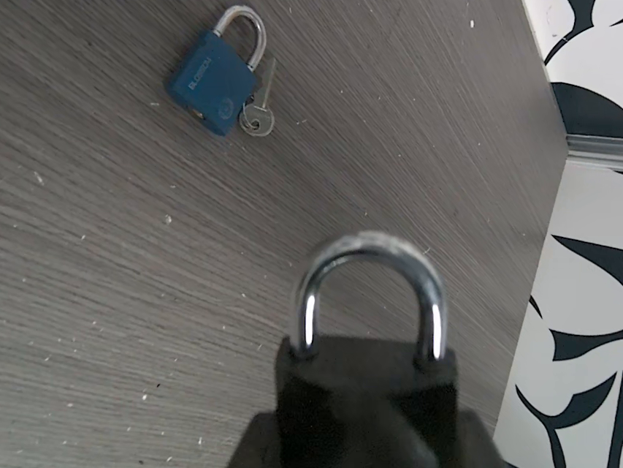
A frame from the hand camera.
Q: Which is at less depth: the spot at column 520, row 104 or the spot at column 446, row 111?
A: The spot at column 446, row 111.
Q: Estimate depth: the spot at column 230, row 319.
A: 29.9cm.
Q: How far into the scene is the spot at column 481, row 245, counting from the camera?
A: 55.0cm.
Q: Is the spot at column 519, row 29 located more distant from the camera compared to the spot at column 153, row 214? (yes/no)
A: Yes.
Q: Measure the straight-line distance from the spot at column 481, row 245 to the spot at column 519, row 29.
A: 24.1cm.
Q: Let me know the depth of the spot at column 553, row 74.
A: 68.0cm.
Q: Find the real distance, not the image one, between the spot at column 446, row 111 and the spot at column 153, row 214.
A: 29.7cm.
